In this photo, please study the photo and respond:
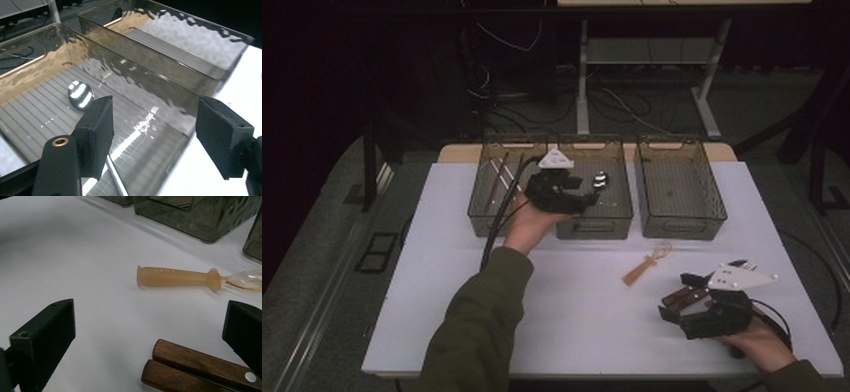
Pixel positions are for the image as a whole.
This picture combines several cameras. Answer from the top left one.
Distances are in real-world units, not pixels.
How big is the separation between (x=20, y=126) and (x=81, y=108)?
8.1 centimetres

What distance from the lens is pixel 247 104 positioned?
0.934ft

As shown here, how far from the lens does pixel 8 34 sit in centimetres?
158.2

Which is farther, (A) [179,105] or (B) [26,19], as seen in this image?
(B) [26,19]

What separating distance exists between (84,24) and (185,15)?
0.188 meters

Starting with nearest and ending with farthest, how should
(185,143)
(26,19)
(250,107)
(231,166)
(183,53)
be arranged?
(231,166), (185,143), (250,107), (183,53), (26,19)

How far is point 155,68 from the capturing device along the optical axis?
25.5cm

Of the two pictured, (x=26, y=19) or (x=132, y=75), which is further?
(x=26, y=19)

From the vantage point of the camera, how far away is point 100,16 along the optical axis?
1.152 feet

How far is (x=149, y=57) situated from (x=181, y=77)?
0.054 m

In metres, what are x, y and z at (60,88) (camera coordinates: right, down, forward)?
(-0.113, -0.015, 0.291)

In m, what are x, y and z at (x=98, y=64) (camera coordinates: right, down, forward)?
(-0.050, -0.053, 0.282)

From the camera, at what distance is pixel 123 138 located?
236mm

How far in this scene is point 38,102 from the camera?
27.0 cm

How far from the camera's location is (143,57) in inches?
10.19

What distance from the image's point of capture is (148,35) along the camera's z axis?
0.413 metres

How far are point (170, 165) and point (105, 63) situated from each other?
0.168 metres
